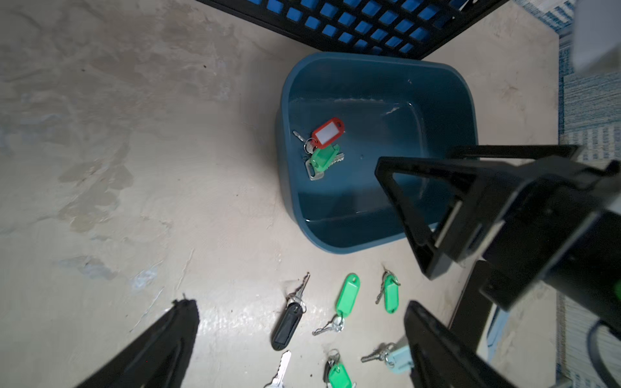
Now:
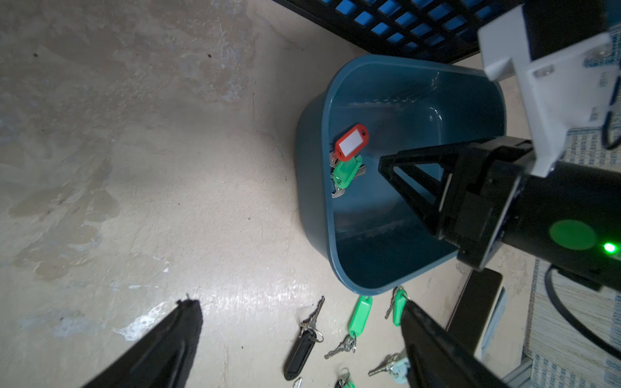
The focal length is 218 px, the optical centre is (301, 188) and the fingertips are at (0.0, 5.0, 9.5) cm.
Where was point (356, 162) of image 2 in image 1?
[333, 150]
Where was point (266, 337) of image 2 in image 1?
[253, 303]
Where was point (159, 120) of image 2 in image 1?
[166, 114]
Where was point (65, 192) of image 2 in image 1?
[96, 166]
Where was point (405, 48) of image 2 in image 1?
[371, 52]
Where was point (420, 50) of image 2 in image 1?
[386, 52]
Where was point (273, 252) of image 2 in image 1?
[259, 226]
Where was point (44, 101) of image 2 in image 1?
[86, 101]
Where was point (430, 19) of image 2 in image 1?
[383, 24]
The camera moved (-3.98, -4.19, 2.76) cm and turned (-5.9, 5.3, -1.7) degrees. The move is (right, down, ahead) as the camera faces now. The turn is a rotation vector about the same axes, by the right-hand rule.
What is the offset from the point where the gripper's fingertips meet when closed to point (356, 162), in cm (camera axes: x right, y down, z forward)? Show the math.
In image 1: (333, 150)
Lens distortion: small
Without the rotation = (333, 150) rotated by (5.9, -5.3, 1.7) degrees = (315, 128)
Parallax in x = 315 - 356 = -41 px
Pixels from centre = 315 - 301 = 14 px
Depth = (focal length · move right - pixels from centre · move ahead) / parallax = (218 · (-3.98) - 14 · 2.76) / (-41) = (-867.64 - 38.64) / (-41) = -906.28 / (-41) = 22.1 cm
Right of the camera ≈ 5.6 cm
Down from the camera ≈ -2.4 cm
From the fingertips = (right, down, depth) - fingertips = (5.6, -2.4, 22.1) - (0.0, 5.0, 9.5) = (5.6, -7.4, 12.6) cm
Between the fingers? no
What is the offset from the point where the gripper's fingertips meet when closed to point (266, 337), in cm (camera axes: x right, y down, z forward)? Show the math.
In image 1: (253, 303)
Lens distortion: small
Without the rotation = (253, 303) rotated by (5.9, -5.3, 1.7) degrees = (231, 276)
Parallax in y = 276 - 337 = -61 px
Pixels from centre = 276 - 188 = 88 px
Depth = (focal length · move down - pixels from centre · move ahead) / parallax = (218 · (-4.19) - 88 · 2.76) / (-61) = (-913.42 - 242.88) / (-61) = -1156.3 / (-61) = 19.0 cm
Right of the camera ≈ -3.0 cm
Down from the camera ≈ 12.2 cm
From the fingertips = (right, down, depth) - fingertips = (-3.0, 12.2, 19.0) - (0.0, 5.0, 9.5) = (-3.0, 7.2, 9.5) cm
Between the fingers? no
